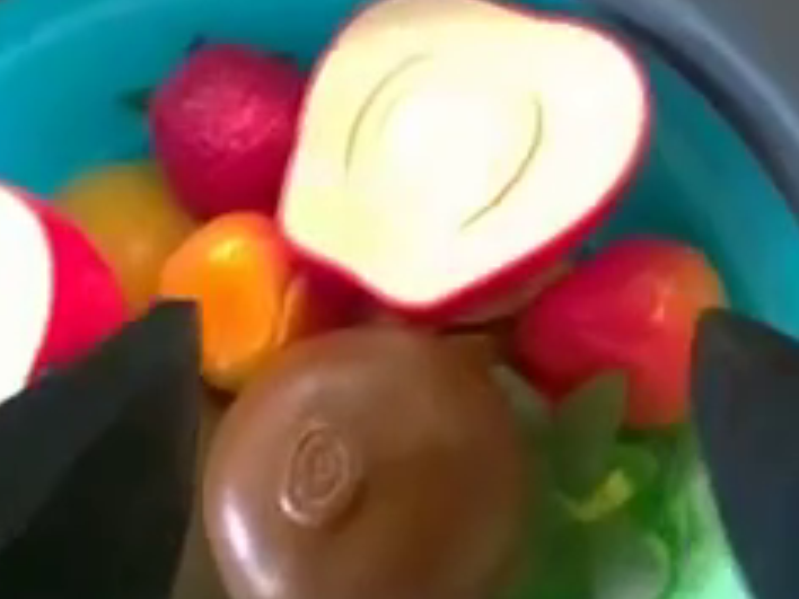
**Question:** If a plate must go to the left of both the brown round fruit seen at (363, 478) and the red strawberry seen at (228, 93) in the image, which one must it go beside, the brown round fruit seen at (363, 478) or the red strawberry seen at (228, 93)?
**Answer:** the red strawberry

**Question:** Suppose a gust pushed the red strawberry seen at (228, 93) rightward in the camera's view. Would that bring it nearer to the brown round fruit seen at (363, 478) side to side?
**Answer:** yes

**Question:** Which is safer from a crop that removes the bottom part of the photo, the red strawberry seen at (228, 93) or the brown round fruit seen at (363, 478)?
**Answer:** the red strawberry

